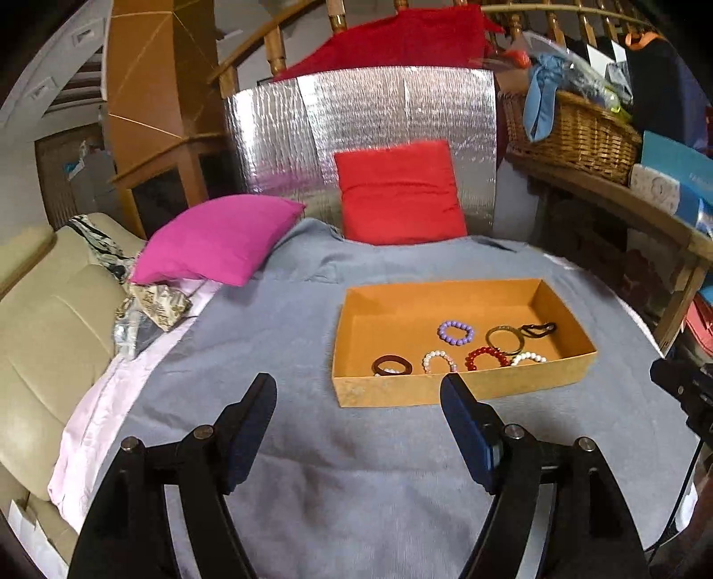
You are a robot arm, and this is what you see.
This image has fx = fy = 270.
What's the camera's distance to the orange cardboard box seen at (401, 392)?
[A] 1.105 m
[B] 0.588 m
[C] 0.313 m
C
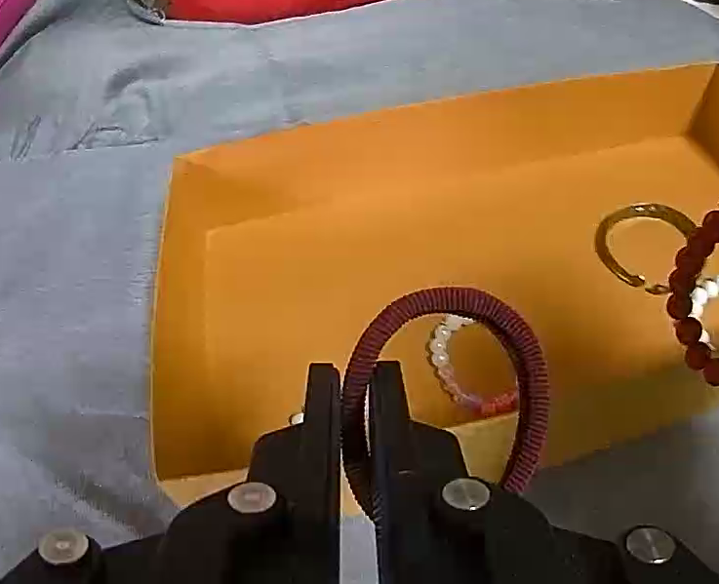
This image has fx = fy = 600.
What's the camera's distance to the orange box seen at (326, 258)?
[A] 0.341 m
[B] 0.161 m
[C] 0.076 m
A
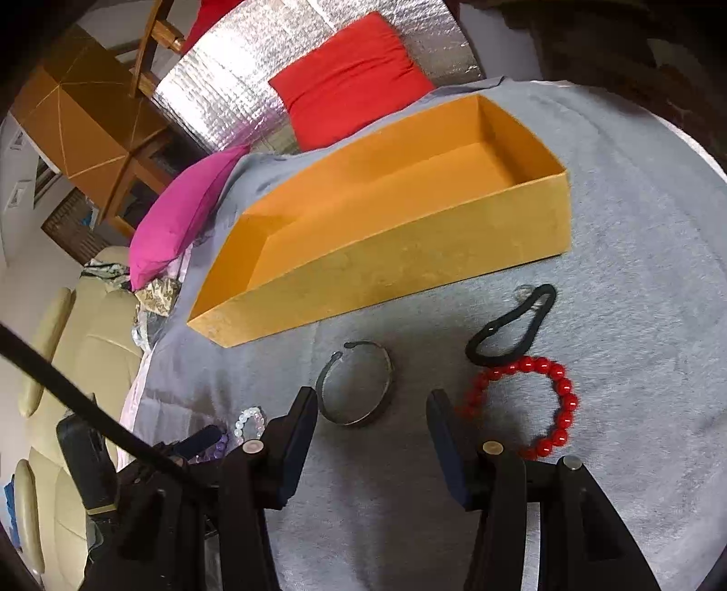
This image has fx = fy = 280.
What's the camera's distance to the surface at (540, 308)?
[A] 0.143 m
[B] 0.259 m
A
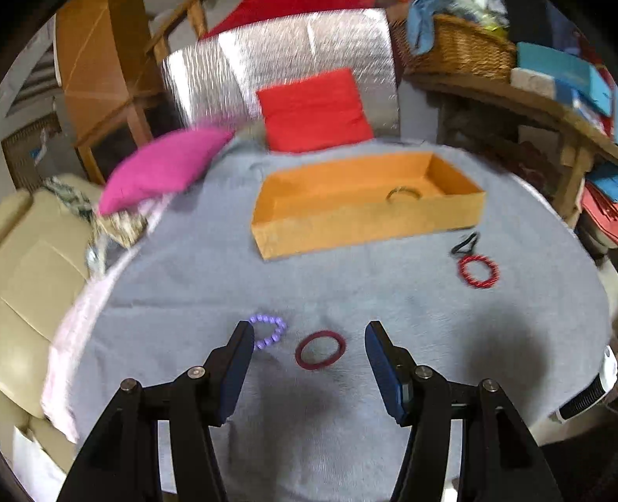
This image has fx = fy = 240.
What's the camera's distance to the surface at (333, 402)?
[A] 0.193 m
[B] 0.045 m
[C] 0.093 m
A
